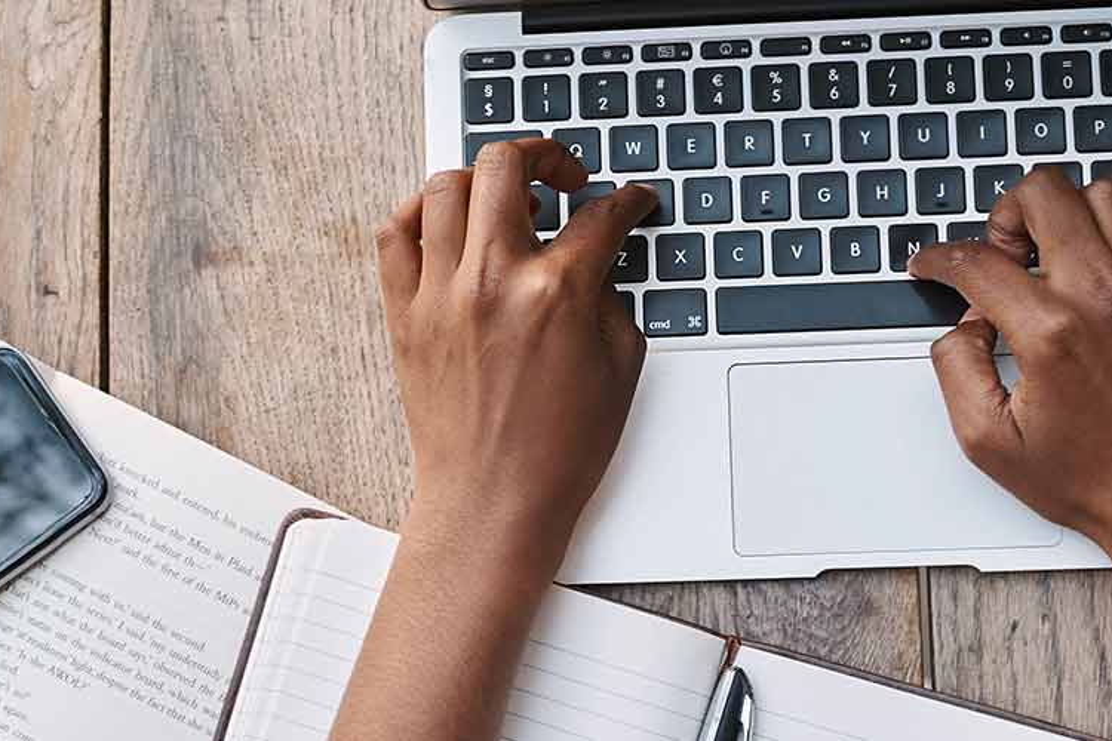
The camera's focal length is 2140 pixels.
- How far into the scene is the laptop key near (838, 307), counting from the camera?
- ~68.8 centimetres.
